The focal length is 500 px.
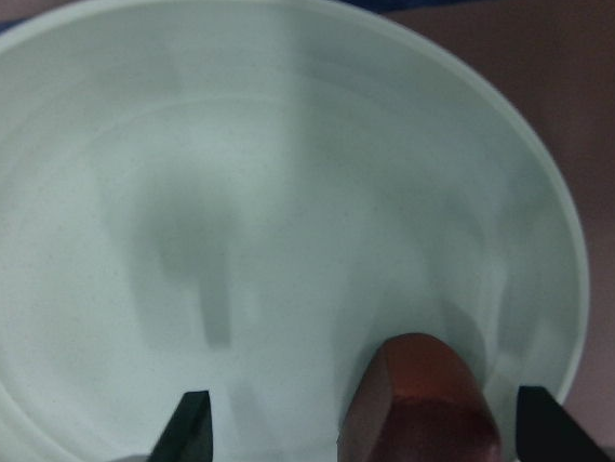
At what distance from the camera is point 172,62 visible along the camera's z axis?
0.396ft

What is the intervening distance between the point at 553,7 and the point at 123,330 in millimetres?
155

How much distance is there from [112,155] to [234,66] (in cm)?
4.1

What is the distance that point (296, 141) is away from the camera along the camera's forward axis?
13.7cm

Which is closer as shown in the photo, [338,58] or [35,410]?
[338,58]

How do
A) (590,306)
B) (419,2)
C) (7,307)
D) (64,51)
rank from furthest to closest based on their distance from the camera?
(590,306)
(7,307)
(419,2)
(64,51)

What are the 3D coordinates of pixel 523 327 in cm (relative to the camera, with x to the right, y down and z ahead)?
(7.1, 3.2, 16.4)

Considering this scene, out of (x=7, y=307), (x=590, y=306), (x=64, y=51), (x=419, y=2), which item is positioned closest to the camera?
(x=64, y=51)

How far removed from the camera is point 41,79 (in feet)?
0.37

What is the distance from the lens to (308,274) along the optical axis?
15.5 centimetres

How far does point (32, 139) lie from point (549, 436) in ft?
0.49

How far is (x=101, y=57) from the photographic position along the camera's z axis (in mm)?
114

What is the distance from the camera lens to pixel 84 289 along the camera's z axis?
151mm

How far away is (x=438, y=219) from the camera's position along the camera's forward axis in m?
0.15

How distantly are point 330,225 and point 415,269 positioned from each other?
0.03 meters

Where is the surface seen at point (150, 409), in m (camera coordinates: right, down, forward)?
(-0.052, 0.059, 0.169)

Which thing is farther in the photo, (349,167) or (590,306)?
(590,306)

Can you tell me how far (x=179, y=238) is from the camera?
0.480 ft

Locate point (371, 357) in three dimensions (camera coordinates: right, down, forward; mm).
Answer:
(22, 43, 169)

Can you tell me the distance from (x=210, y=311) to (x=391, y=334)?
6.0 cm

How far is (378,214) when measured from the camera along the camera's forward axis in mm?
148

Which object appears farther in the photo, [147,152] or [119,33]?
[147,152]

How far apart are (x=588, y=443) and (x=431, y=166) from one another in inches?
3.08
